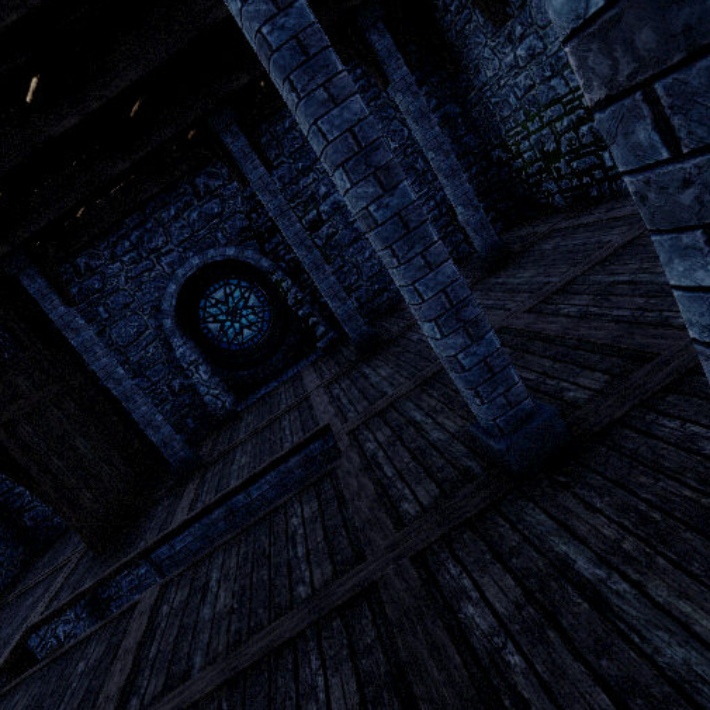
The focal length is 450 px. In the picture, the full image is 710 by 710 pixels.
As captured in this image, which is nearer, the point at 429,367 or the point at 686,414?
the point at 686,414

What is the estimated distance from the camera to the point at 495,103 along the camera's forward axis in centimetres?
1099

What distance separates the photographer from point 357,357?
9599mm

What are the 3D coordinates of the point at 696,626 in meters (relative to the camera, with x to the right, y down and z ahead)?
(1.54, 1.24, 2.10)

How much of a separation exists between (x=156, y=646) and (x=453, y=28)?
1285 centimetres

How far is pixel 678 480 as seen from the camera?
2.86 meters

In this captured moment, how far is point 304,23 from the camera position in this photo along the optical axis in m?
2.83

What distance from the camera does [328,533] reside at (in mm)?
4414

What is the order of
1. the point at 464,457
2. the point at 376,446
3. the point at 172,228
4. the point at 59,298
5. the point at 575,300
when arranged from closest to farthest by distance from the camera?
1. the point at 464,457
2. the point at 376,446
3. the point at 575,300
4. the point at 59,298
5. the point at 172,228

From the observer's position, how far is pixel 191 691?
3425 mm

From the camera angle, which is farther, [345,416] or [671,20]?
[345,416]

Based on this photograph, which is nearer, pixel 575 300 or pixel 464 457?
pixel 464 457

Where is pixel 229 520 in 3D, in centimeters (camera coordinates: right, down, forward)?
(-204, 270, 704)

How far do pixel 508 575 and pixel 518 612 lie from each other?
0.90 ft

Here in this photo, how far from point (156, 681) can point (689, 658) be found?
4.08m

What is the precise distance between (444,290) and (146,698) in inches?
169

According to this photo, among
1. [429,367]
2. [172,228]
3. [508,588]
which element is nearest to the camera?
[508,588]

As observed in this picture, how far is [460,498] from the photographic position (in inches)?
147

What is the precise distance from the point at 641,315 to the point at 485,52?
8.25 meters

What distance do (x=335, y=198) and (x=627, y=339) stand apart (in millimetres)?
8730

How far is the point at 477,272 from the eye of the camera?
33.7 feet

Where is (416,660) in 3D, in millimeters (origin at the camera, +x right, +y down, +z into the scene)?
(364, 1830, 2636)

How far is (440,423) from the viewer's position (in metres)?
5.13
